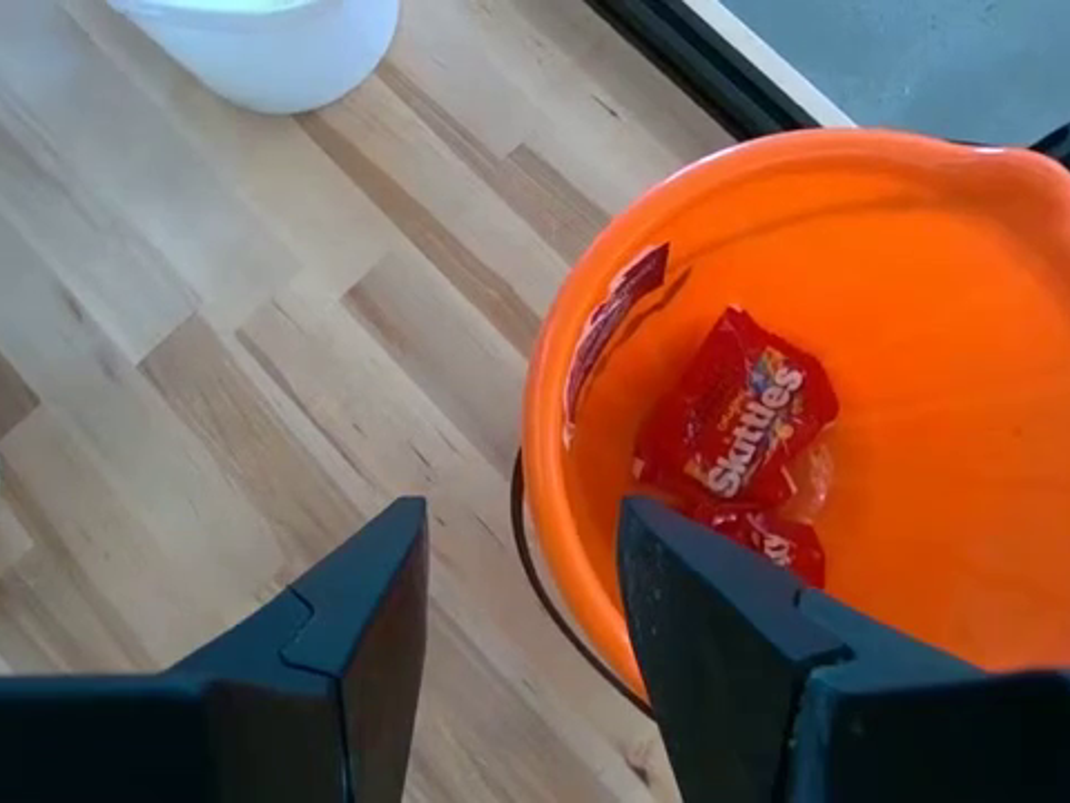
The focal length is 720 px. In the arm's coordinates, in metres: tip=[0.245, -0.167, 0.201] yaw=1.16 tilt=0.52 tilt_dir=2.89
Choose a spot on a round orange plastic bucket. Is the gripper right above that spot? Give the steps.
Round orange plastic bucket: at (986, 335)
Where the gripper would land: (534, 520)
Offset right in the image ~ 0.139 m
Offset up in the image ~ 0.055 m
Image right, in the arm's axes = (cos(yaw), sin(yaw)) = (cos(1.16), sin(1.16)) = (0.399, 0.917)
Image up, in the arm's axes = (-sin(yaw), cos(yaw)) = (-0.917, 0.399)
Move = offset right * image right + offset up * image up = 0.139 * (0.399, 0.917) + 0.055 * (-0.917, 0.399) = (0.005, 0.149) m
Goal = tip + move = (0.245, -0.167) + (0.005, 0.149) = (0.250, -0.018) m
Distance to move = sqrt(0.005**2 + 0.149**2) = 0.149 m
Lined up (within 0.02 m)? 0.149 >= 0.02, so no
